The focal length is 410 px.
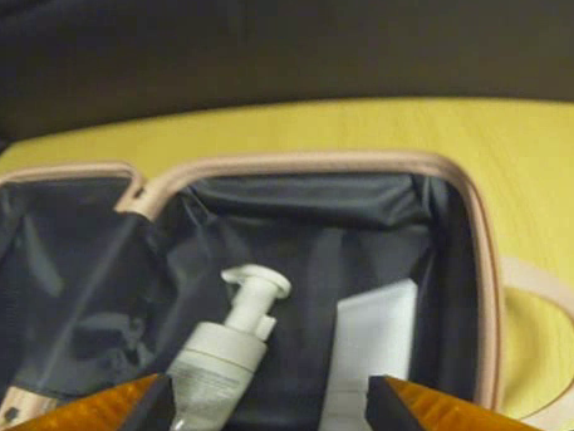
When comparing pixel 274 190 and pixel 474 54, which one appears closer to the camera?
pixel 274 190

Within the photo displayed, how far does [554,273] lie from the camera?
25.4 cm

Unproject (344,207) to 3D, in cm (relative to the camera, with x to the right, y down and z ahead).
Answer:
(4.0, -0.6, 27.6)

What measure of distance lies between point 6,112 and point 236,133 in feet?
1.067

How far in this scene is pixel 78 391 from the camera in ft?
0.670

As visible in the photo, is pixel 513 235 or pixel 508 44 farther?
pixel 508 44

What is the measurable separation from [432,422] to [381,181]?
0.646ft

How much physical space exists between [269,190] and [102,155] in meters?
0.272

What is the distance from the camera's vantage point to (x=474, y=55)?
1.269ft

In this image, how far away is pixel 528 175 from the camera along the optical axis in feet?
1.072

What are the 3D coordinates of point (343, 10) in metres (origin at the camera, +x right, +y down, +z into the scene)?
(0.060, -0.235, 0.353)

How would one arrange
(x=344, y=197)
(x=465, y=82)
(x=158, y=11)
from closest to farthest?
(x=344, y=197) → (x=158, y=11) → (x=465, y=82)

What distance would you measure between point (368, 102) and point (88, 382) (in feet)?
1.354

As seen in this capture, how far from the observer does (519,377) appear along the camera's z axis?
0.204 m

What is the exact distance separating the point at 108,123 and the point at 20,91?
0.443ft

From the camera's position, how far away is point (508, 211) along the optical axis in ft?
0.988

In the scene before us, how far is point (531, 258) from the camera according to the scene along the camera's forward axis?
0.875 ft

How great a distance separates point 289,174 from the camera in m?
0.286

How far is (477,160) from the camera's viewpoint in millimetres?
348

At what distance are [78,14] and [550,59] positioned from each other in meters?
0.542

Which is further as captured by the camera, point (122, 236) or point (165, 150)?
point (165, 150)

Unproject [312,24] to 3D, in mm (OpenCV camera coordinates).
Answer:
(29, -224, 370)

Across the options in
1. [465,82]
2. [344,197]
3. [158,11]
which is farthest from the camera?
[465,82]
